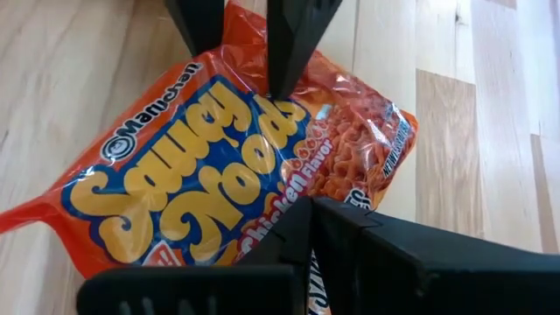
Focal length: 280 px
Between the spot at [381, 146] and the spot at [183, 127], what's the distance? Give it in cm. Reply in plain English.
The spot at [381, 146] and the spot at [183, 127] are 7.7 centimeters apart.
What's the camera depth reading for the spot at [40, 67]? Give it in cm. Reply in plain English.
The camera sees the spot at [40, 67] at a depth of 12.1 centimeters.
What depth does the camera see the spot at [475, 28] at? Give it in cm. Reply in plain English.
Relative to the camera, the spot at [475, 28] sits at a depth of 19.2 centimeters.
